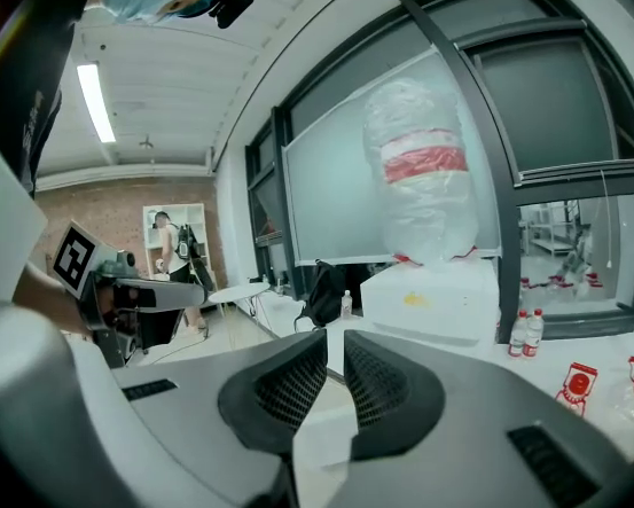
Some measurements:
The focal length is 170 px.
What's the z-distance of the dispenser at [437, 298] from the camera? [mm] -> 287 mm
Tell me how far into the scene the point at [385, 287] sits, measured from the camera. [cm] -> 38.1 cm
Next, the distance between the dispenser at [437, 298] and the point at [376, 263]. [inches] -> 38.5 in
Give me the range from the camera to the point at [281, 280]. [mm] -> 2312 mm
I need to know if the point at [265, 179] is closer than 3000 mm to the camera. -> yep
